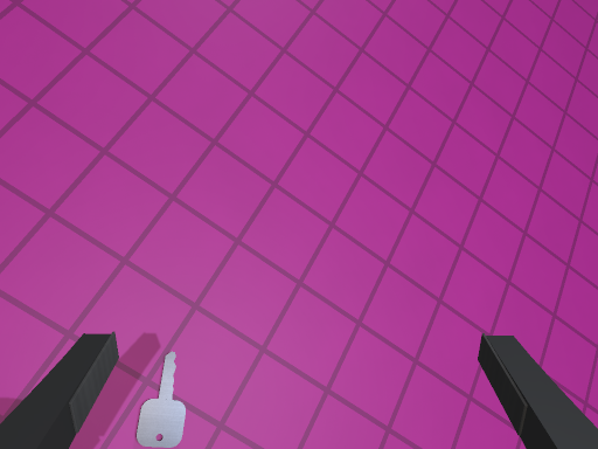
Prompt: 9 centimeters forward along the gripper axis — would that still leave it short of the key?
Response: Yep.

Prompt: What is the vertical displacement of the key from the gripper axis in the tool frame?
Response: 14.6 centimeters down.

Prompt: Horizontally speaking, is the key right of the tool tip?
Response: Nope.

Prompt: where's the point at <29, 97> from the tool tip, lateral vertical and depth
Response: 17.6 centimeters to the left, then 2.6 centimeters up, then 23.3 centimeters forward.

